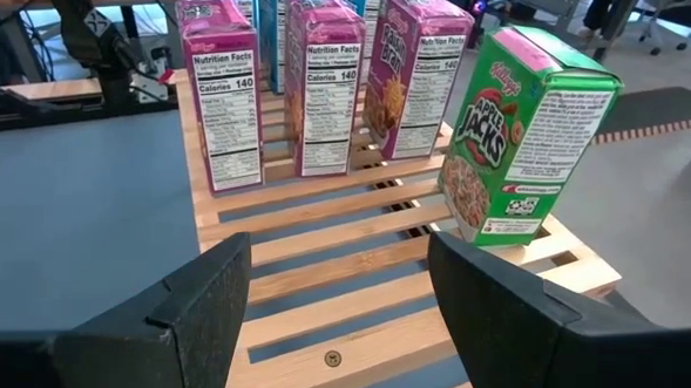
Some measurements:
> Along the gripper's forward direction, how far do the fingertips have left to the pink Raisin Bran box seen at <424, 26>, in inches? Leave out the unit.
6.9
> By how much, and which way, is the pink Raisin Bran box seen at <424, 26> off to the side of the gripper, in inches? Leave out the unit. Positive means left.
-2.4
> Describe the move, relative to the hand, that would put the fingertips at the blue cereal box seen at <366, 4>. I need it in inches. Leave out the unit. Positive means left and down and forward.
[-1.7, -3.8, 12.9]
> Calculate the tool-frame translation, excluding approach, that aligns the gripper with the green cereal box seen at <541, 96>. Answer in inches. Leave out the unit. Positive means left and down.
[-4.0, -1.3]
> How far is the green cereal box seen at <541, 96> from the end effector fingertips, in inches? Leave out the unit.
5.6
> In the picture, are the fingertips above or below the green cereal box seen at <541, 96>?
below
